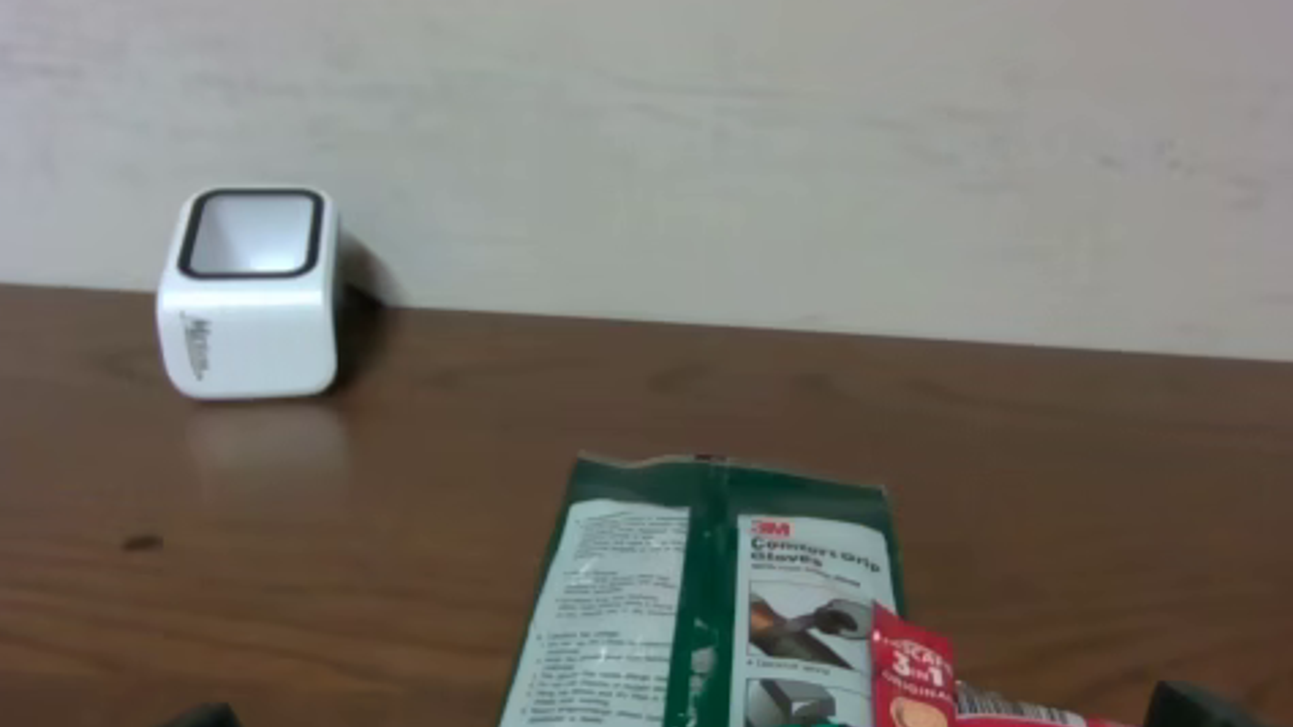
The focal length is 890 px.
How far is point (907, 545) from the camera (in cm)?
41.7
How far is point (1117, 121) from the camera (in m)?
0.545
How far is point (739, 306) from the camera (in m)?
0.607
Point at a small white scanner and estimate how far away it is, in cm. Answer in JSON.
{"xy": [246, 303], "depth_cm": 45.6}
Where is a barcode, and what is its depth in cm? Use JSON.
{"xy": [978, 706], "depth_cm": 28.3}
